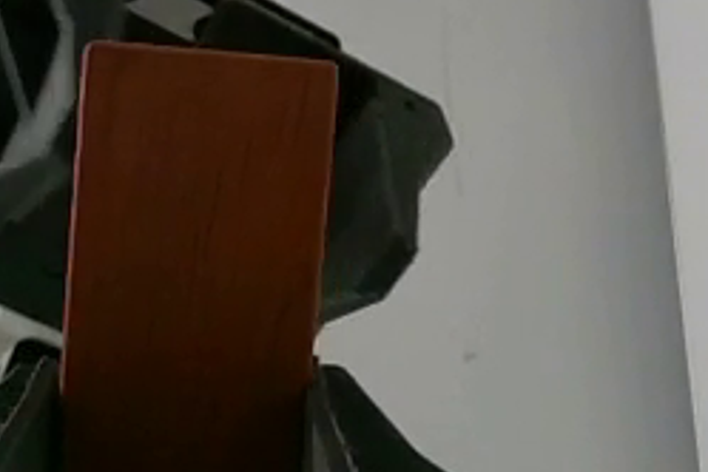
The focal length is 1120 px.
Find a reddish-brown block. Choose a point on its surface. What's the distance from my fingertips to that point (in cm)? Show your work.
Where the fingertips would meet: at (182, 398), depth: about 14.9 cm
Reddish-brown block: at (206, 146), depth: about 13.0 cm
Forward = object depth - fingertip depth = 13.0 - 14.9 = -1.9 cm
Right of the fingertips: about 0.4 cm
Down from the fingertips: about -3.2 cm
Straight-line distance = sqrt(forward^2 + right^2 + down^2) = sqrt((-1.9)^2 + 0.4^2 + (-3.2)^2) = 3.7 cm
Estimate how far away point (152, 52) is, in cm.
12.9
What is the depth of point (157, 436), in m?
0.133
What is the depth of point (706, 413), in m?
0.688
